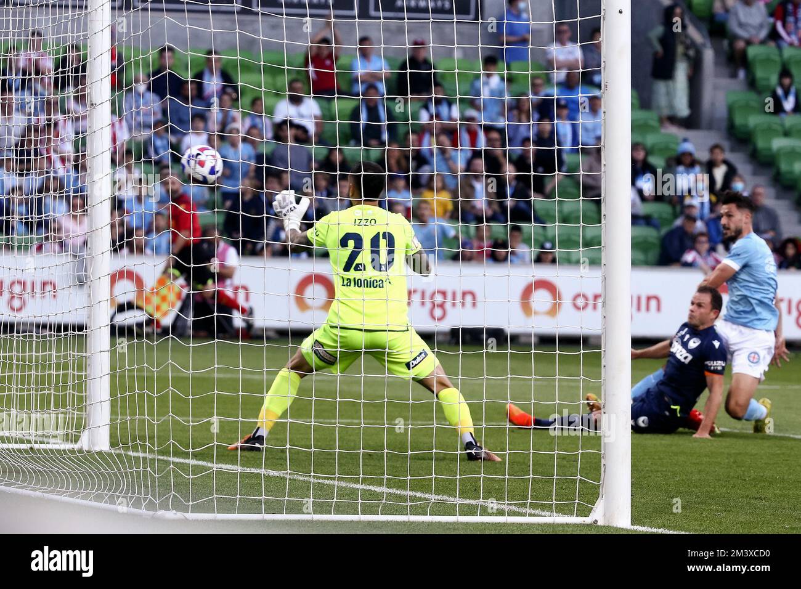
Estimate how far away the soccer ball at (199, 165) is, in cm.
632.4
